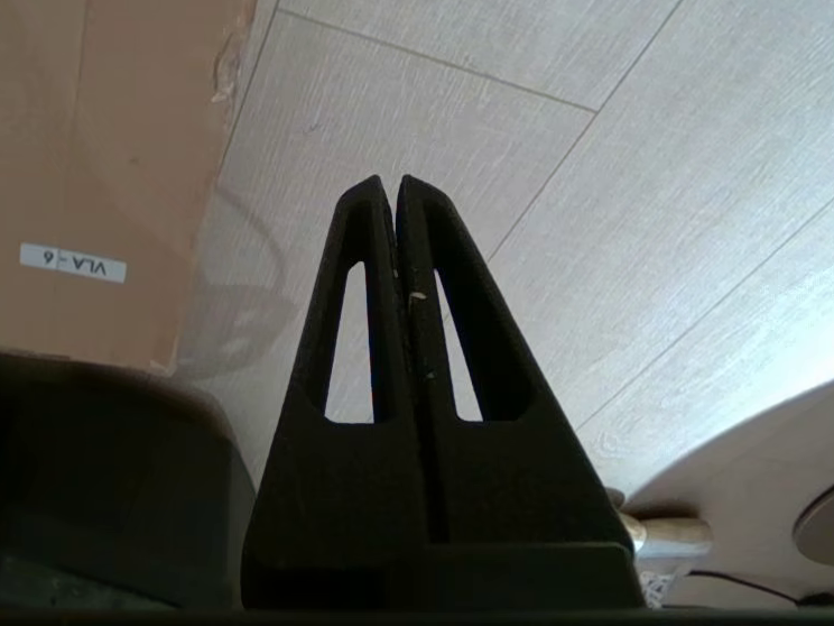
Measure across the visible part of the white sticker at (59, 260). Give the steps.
Actual span ~ 4.0 cm
Edges: (20, 253), (126, 272)
Apparent span = sqrt((126 - 20)**2 + (272 - 253)**2) = 108 px
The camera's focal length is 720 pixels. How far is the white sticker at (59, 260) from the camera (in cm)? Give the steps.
Distance = focal length * actual span / apparent span = 720 * 4.0 / 108 = 26.7 cm
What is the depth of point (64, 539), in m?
0.41
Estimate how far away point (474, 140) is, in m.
0.45
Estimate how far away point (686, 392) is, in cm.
66.3
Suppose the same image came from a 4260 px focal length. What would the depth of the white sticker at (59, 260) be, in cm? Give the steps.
Distance = focal length * actual span / apparent span = 4260 * 4.0 / 108 = 157.8 cm
